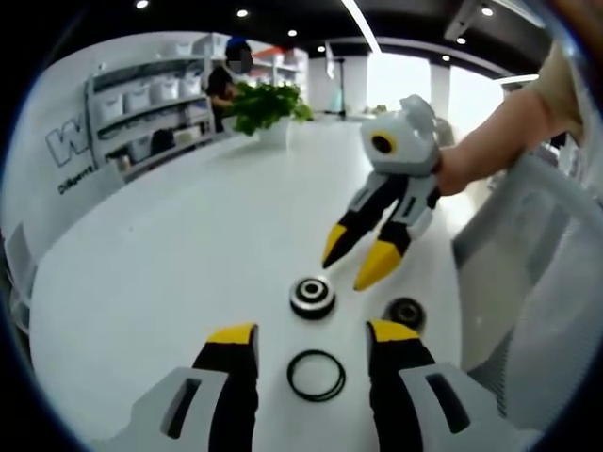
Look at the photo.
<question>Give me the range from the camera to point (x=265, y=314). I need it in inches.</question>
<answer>It's about 7.2 in away.</answer>
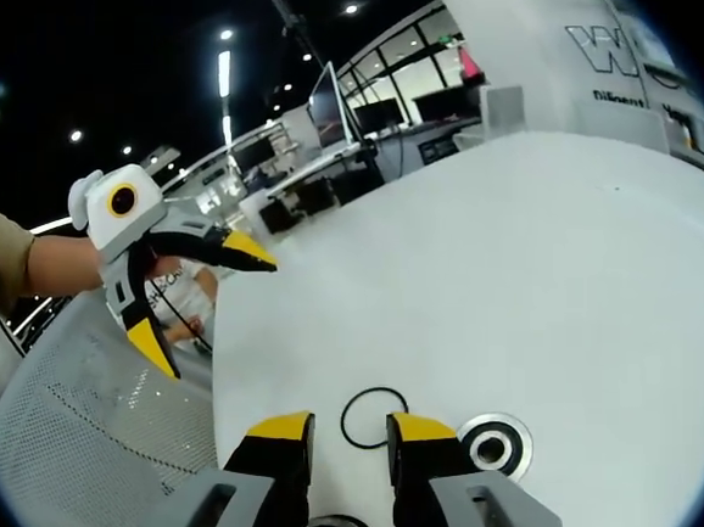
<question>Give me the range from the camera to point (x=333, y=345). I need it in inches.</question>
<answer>It's about 8.3 in away.</answer>
